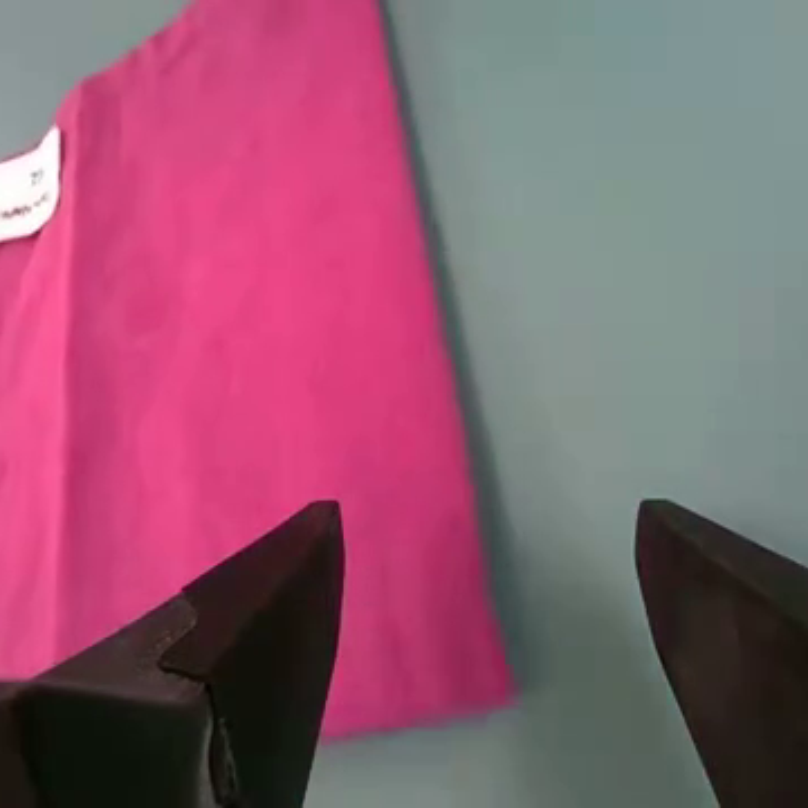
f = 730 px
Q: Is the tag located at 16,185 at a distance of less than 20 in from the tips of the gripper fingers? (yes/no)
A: Yes.
